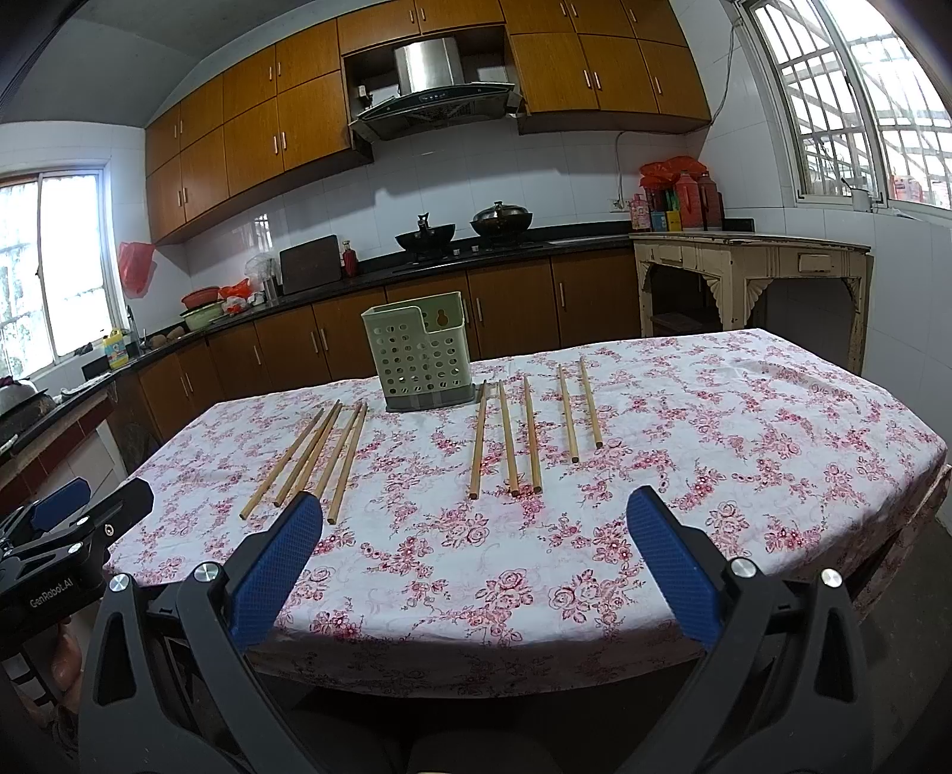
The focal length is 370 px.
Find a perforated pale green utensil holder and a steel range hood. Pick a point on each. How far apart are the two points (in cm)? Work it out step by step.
Perforated pale green utensil holder: pixel (417, 337), depth ≈ 47.3 cm
Steel range hood: pixel (438, 97), depth ≈ 138.5 cm
Offset across the image ≈ 135.5 cm
Depth offset = 138.5 - 47.3 = 91.2 cm
Straight-line distance = √(offset across the image² + depth offset²) = √(135.5² + 91.2²) = 163.3 cm
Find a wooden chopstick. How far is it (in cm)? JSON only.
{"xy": [593, 412], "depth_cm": 41.9}
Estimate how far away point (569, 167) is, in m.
1.885
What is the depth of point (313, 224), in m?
2.030
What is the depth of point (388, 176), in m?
1.928
